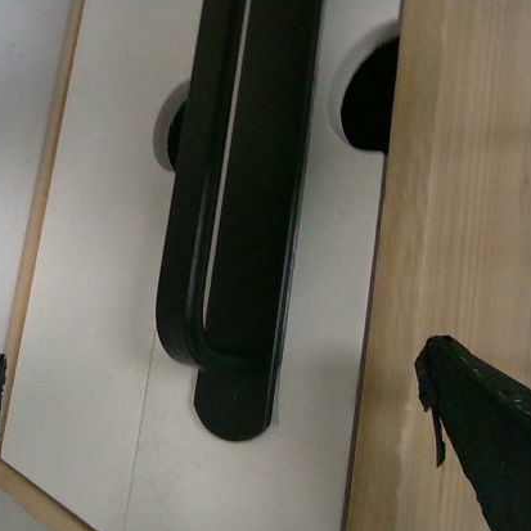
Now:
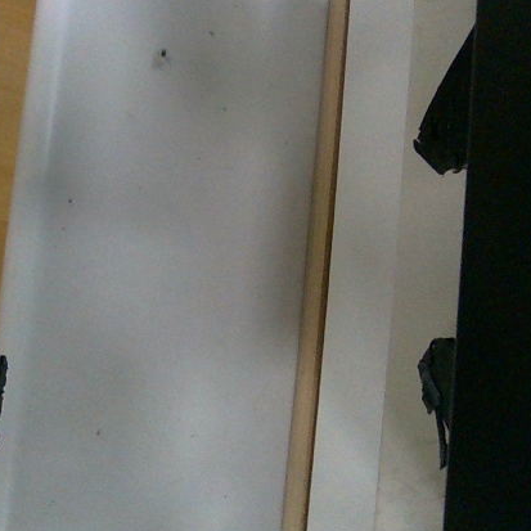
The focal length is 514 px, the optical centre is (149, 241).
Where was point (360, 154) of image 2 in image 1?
[83, 72]
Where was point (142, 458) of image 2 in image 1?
out of view
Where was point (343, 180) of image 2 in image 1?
[70, 97]
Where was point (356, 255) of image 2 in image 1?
[68, 163]
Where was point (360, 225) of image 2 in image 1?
[74, 136]
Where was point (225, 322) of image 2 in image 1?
out of view
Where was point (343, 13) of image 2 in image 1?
out of view
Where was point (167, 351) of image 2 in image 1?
out of view
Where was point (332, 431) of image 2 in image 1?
[29, 329]
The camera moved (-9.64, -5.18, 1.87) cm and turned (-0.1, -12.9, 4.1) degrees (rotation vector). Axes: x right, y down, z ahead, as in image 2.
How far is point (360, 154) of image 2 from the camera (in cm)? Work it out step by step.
Same point in image 1: (83, 72)
Lens distortion: small
Without the rotation = (83, 72) rotated by (0.1, 12.9, -4.1) degrees = (187, 73)
Shift in x = 187 - 360 = -173 px
Pixels from centre = 187 - 149 = 38 px
Depth = (focal length · move right - pixels from centre · move ahead) / shift = (514 · (-9.64) - 38 · 1.87) / (-173) = (-4954.96 - 71.06) / (-173) = -5026.02 / (-173) = 29.1 cm
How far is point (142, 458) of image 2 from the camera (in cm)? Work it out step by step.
Same point in image 1: out of view, so can't triangulate
Estimated depth ≈ 24.7 cm
